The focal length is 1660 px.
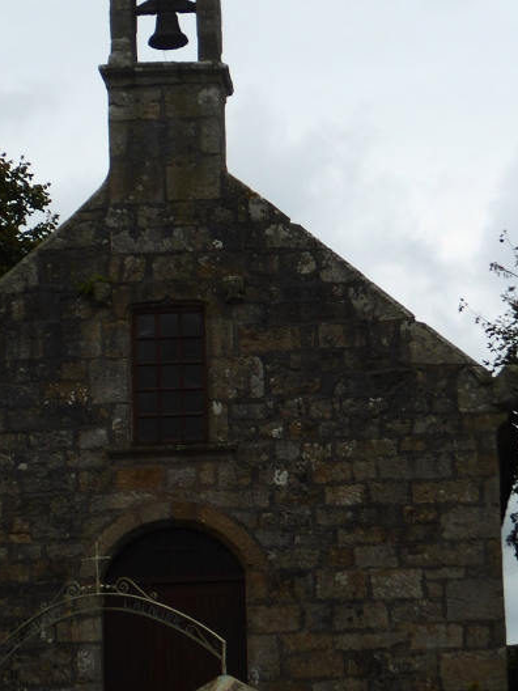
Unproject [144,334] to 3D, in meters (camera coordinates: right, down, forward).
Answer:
(-1.02, -0.10, 14.78)

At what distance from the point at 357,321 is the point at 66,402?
2.65 m

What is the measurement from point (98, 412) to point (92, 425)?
0.43ft

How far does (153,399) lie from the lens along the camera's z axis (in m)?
14.7

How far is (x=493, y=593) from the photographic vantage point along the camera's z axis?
14.0 m

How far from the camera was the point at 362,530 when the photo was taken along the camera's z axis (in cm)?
1411

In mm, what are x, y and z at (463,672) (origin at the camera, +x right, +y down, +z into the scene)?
(1690, 2696, 13820)

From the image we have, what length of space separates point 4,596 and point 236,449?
2341mm

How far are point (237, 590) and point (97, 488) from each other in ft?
4.89

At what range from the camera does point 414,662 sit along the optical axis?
1384 centimetres

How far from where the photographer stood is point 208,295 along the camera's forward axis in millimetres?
14740

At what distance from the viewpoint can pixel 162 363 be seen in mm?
14723

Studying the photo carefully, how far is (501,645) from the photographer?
45.6 feet

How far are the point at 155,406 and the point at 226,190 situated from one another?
6.81ft

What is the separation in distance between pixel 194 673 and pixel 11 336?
334cm

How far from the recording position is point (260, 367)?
14550 millimetres

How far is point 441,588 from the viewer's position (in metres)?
14.0

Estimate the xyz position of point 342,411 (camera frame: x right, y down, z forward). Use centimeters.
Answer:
(71, 57, 1436)
